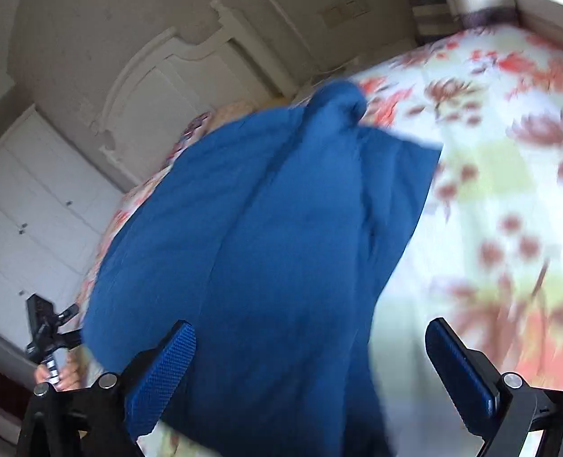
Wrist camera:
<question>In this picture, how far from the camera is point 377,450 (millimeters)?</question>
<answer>89 mm, roughly.</answer>
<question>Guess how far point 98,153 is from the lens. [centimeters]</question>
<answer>Point 98,153 sits about 182.4 cm away.</answer>
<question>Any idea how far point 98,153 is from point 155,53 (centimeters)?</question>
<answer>Close to 115.2 cm.</answer>
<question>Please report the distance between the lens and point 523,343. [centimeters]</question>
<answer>Close to 7.9 cm.</answer>
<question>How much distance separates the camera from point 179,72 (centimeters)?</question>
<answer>The camera is 114.0 cm from point 179,72.</answer>
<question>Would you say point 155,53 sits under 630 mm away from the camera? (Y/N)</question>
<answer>N</answer>
